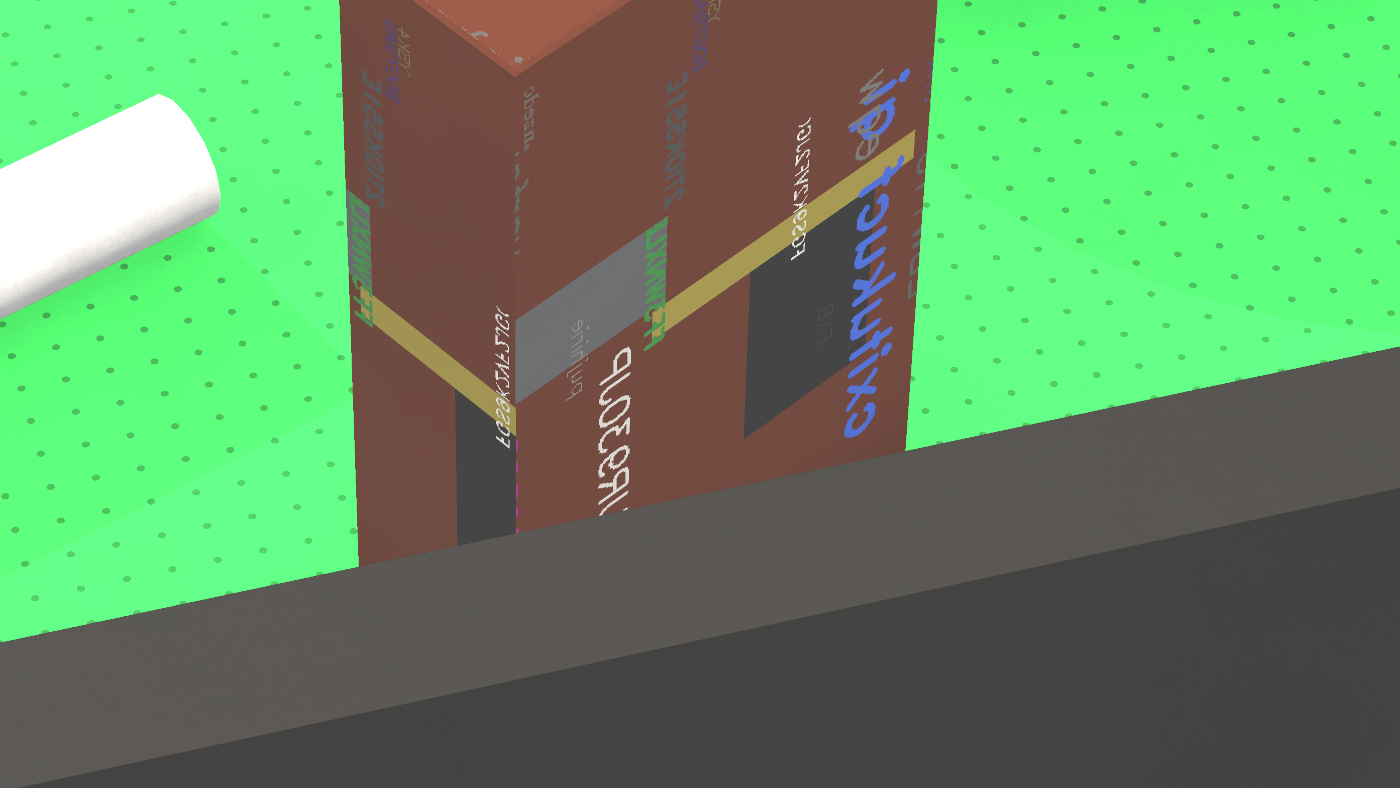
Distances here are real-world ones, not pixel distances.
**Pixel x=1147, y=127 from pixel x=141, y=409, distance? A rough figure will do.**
That's roughly 8 inches.

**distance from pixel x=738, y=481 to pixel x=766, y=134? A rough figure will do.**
Roughly 3 inches in a straight line.

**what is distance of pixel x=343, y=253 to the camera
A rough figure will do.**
The camera is 42 inches from pixel x=343, y=253.

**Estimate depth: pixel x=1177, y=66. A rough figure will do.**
The camera is 44 inches from pixel x=1177, y=66.

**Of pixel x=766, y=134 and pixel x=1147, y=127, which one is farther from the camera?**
Looks like pixel x=1147, y=127.

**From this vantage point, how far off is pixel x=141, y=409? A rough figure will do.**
I'd estimate 41 inches.

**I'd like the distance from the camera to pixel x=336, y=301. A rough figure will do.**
Around 42 inches.

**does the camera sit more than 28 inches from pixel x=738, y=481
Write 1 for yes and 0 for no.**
1

